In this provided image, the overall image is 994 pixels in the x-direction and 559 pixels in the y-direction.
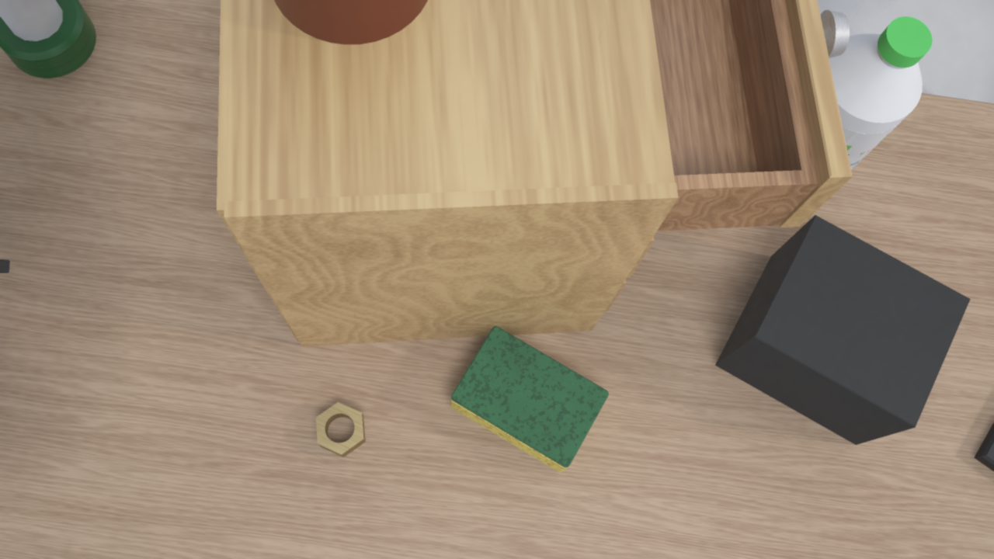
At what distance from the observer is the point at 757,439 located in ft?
2.24

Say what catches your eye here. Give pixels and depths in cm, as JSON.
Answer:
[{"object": "nut", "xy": [332, 415], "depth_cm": 65.3}]

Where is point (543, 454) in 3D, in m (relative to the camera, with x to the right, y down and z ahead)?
(0.032, 0.120, 0.636)

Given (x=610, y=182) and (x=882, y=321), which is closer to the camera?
(x=610, y=182)

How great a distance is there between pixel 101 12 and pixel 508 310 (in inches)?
16.77

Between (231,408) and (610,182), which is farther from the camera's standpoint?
(231,408)

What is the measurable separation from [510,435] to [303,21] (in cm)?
31.6

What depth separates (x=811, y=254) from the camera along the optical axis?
0.63m

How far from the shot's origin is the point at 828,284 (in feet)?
2.05

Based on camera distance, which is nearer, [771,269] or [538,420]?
[538,420]

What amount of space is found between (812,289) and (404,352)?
11.47 inches

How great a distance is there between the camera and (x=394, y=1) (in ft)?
1.45

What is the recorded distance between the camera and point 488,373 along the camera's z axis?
2.122 feet

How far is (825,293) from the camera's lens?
62.3cm

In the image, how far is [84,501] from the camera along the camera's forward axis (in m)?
0.64

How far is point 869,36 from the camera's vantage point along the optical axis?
0.63m

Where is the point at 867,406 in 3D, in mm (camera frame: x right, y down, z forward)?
(244, 84, 611)

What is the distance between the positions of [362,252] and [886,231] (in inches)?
17.91
